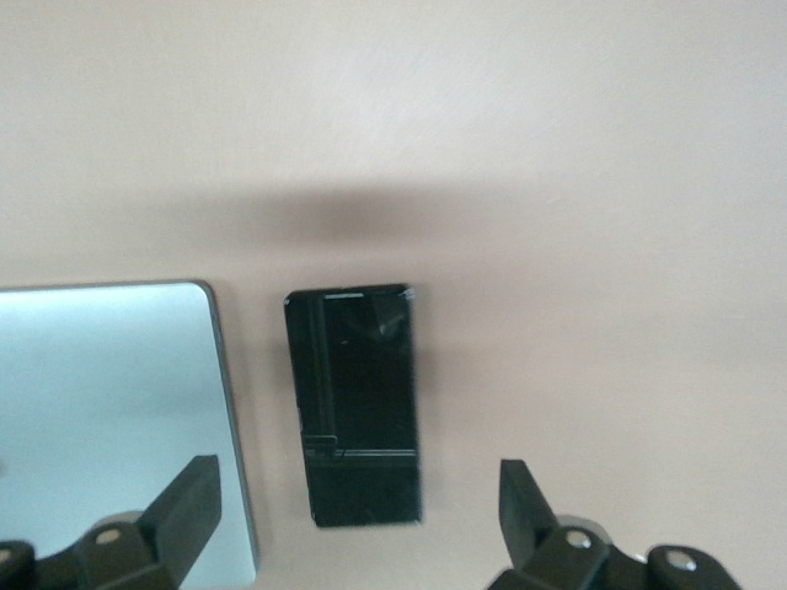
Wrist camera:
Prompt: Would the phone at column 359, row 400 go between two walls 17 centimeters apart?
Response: Yes.

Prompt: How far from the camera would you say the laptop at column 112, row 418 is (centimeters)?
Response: The estimated depth of the laptop at column 112, row 418 from the camera is 28.1 centimeters.

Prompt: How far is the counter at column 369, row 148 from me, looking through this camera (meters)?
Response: The estimated depth of the counter at column 369, row 148 from the camera is 0.249 meters.

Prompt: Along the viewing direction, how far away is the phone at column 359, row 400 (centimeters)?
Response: From where the picture was taken, the phone at column 359, row 400 is about 28.2 centimeters away.

